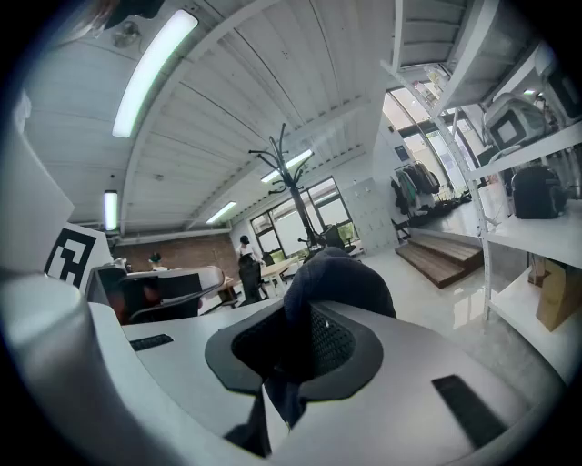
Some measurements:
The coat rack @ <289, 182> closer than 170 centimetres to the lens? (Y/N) Y
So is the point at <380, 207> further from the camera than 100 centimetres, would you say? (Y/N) Y
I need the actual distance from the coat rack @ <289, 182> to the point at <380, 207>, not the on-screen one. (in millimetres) ~3100 millimetres
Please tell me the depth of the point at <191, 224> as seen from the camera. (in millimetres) ~3462 millimetres
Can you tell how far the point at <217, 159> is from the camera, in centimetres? ~206.0 centimetres
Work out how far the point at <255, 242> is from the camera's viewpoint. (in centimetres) ~457.1 centimetres
